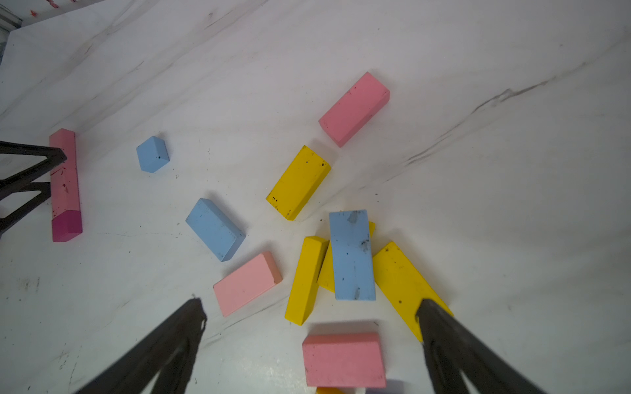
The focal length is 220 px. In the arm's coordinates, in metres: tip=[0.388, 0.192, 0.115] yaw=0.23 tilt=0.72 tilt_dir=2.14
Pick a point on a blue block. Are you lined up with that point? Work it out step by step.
Blue block: at (352, 255)
Spot straight below the gripper: (336, 283)
Error right in the image ≈ 0.012 m
Error up in the image ≈ 0.019 m
Image right, in the arm's axes = (cos(yaw), sin(yaw)) = (cos(0.23), sin(0.23)) = (0.974, 0.228)
Image up, in the arm's axes = (-sin(yaw), cos(yaw)) = (-0.228, 0.974)
Move = error right · image right + error up · image up = 0.012 · (0.974, 0.228) + 0.019 · (-0.228, 0.974) = (0.007, 0.021) m
New position = tip + move = (0.388, 0.192) + (0.007, 0.021) = (0.395, 0.213) m
Distance to move = √(0.007² + 0.021²) = 0.022 m
Lined up (within 0.02 m)? 0.022 ≥ 0.02, so no
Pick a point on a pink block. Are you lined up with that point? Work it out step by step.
Pink block: at (342, 358)
Spot straight below the gripper: (336, 283)
Error right in the image ≈ 0.001 m
Error up in the image ≈ -0.053 m
Image right, in the arm's axes = (cos(yaw), sin(yaw)) = (cos(0.23), sin(0.23)) = (0.974, 0.228)
Image up, in the arm's axes = (-sin(yaw), cos(yaw)) = (-0.228, 0.974)
Move = error right · image right + error up · image up = 0.001 · (0.974, 0.228) + (-0.053) · (-0.228, 0.974) = (0.013, -0.051) m
New position = tip + move = (0.388, 0.192) + (0.013, -0.051) = (0.401, 0.141) m
Distance to move = √(0.013² + (-0.051)²) = 0.053 m
Lined up (within 0.02 m)? 0.053 ≥ 0.02, so no
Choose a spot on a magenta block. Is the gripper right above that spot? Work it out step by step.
Magenta block: at (66, 227)
Spot straight below the gripper: (336, 283)
Error right in the image ≈ -0.344 m
Error up in the image ≈ 0.040 m
Image right, in the arm's axes = (cos(yaw), sin(yaw)) = (cos(0.23), sin(0.23)) = (0.974, 0.228)
Image up, in the arm's axes = (-sin(yaw), cos(yaw)) = (-0.228, 0.974)
Move = error right · image right + error up · image up = -0.344 · (0.974, 0.228) + 0.040 · (-0.228, 0.974) = (-0.344, -0.039) m
New position = tip + move = (0.388, 0.192) + (-0.344, -0.039) = (0.044, 0.153) m
Distance to move = √((-0.344)² + (-0.039)²) = 0.346 m
Lined up (within 0.02 m)? 0.346 ≥ 0.02, so no
